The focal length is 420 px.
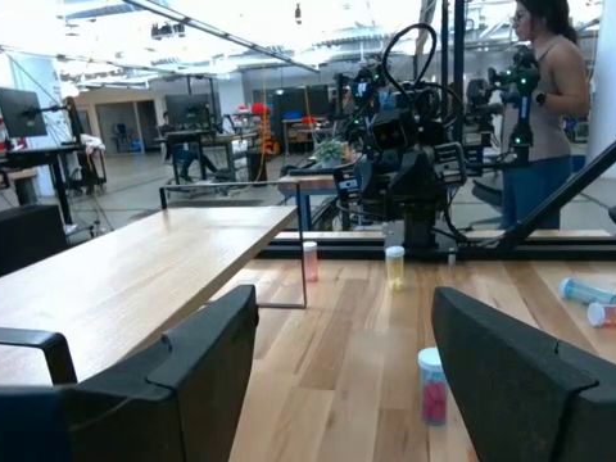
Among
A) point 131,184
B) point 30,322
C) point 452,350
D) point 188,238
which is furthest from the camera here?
point 131,184

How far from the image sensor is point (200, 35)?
4.212 m

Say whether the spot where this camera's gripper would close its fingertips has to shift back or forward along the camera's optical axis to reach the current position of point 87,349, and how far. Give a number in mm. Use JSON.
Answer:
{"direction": "forward", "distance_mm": 122}

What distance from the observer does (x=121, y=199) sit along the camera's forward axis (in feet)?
14.198

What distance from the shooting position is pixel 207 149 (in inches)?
177.13

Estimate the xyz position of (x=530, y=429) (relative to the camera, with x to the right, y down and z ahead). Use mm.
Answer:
(37, 33, 68)

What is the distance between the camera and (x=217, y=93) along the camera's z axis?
14.371ft

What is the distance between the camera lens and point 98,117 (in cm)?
454.0

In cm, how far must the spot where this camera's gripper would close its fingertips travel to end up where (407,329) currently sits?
42.6

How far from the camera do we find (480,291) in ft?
1.939

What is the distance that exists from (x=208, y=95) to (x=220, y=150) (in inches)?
22.60

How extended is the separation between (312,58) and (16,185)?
289.5 cm

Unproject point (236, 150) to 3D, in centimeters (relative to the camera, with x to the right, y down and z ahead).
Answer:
(-75.4, -85.1, 443.1)

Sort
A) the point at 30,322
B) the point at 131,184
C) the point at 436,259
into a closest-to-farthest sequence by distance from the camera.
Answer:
the point at 30,322, the point at 436,259, the point at 131,184

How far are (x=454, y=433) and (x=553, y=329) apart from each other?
0.224 metres

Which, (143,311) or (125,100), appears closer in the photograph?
(143,311)

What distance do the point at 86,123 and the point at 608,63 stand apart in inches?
209.44

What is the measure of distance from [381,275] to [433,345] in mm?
220

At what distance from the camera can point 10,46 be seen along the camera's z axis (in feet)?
13.420

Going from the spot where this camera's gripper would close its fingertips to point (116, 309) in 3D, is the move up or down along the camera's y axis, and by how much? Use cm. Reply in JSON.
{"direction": "down", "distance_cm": 3.3}

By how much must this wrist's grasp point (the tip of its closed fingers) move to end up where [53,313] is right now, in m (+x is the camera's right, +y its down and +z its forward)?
(-0.182, 0.035, 0.169)

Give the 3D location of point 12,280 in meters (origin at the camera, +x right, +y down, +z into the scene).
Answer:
(-0.245, 0.041, 0.345)

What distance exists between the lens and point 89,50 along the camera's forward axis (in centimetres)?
431.8

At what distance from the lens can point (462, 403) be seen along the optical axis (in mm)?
90

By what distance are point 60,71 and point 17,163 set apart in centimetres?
146.5

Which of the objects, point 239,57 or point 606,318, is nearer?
point 606,318

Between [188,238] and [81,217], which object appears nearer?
[188,238]
